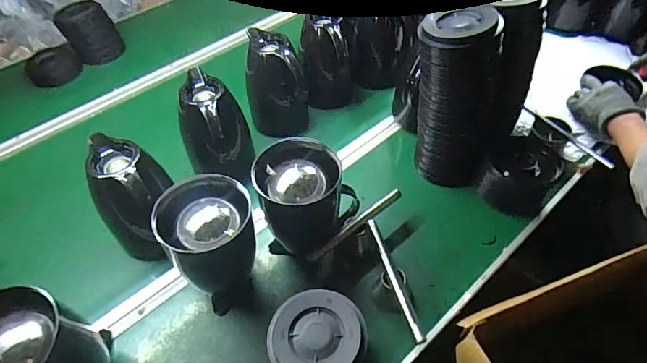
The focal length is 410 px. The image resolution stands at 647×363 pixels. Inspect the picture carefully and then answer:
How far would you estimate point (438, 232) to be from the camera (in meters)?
0.737

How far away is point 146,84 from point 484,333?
0.976 m

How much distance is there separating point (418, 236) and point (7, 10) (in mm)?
1698

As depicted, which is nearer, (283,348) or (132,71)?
(283,348)

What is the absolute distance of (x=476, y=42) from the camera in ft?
2.050

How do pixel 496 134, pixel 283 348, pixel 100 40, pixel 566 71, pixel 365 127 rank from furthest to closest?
pixel 100 40 → pixel 566 71 → pixel 365 127 → pixel 496 134 → pixel 283 348

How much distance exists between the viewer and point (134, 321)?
2.164ft

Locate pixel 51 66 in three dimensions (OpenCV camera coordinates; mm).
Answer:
(-706, -299, 1064)

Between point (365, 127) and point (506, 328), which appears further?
point (365, 127)

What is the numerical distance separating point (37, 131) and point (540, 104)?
1.151 metres

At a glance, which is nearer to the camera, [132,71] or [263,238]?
[263,238]

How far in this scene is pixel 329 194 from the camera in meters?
0.598

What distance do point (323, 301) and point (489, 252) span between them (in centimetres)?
33.5

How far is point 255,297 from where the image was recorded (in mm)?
678

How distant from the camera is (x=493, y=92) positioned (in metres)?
0.674

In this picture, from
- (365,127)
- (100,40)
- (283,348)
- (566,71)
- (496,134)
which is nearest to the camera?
(283,348)

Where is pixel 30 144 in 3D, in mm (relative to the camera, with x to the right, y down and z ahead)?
(-643, -82, 901)

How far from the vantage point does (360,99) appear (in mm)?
974

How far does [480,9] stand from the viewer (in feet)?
2.082

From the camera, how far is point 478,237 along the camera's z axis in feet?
2.380

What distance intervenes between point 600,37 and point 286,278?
103.3cm

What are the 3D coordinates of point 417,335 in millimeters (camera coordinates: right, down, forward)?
(129, 213, 565)

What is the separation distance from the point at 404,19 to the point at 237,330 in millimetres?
727
